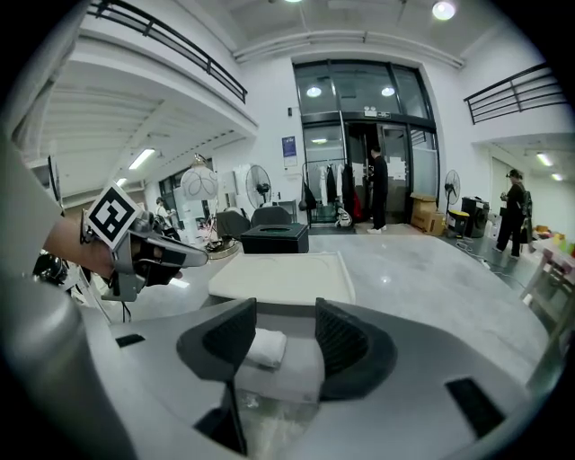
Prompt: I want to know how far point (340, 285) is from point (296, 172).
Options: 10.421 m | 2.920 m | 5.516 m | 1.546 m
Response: 2.920 m

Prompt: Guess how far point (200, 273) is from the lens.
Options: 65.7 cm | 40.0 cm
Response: 40.0 cm

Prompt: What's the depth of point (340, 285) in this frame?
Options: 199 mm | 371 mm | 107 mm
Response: 199 mm

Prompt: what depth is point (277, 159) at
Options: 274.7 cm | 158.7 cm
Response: 274.7 cm

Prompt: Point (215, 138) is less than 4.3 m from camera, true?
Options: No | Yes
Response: Yes

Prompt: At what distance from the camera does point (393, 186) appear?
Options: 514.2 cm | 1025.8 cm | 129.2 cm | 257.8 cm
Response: 257.8 cm

